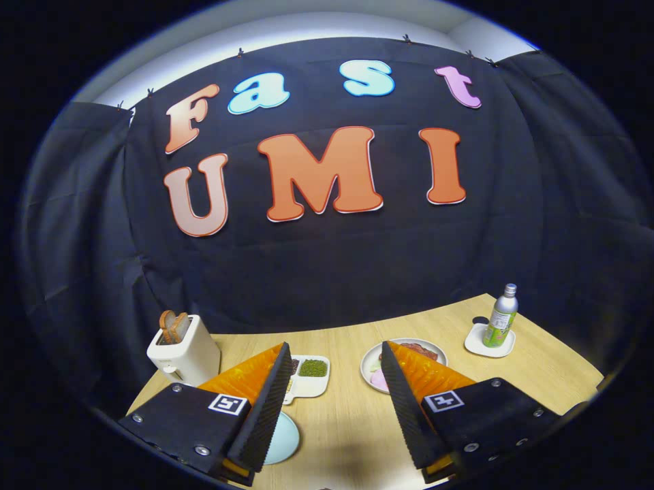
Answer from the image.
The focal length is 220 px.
Calculate the distance from the point at (272, 166) to the silver metal bottle at (501, 318). ~31.7 in
I need to know: is the silver metal bottle at (501, 318) nearer the camera than the point at (272, 166) is? (yes/no) Yes
What's the camera depth reading for the point at (353, 173)? ~25.8 in
depth of the point at (527, 228) ~25.9 in
At what distance from the camera does the point at (313, 113) appear? ~23.8 in
Looking at this photo, what's the depth of the point at (172, 131)? ~24.4 in
Please tell me the depth of the point at (355, 303) as seen from the camera. ~30.8 in
